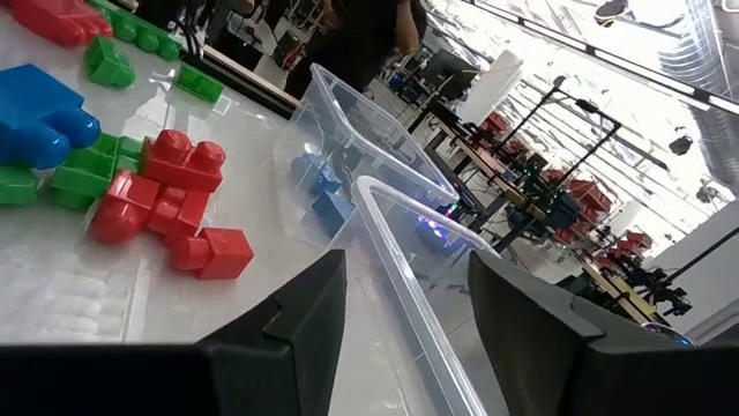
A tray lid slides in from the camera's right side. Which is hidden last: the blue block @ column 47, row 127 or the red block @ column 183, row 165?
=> The blue block.
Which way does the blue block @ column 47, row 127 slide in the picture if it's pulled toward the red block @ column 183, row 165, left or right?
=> Right.
